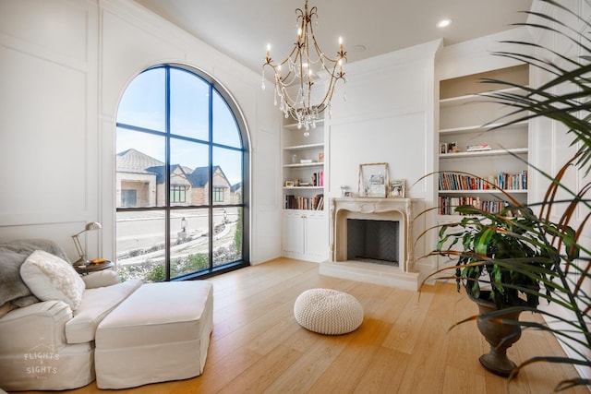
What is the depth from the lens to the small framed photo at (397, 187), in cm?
407.4
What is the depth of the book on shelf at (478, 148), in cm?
380.0
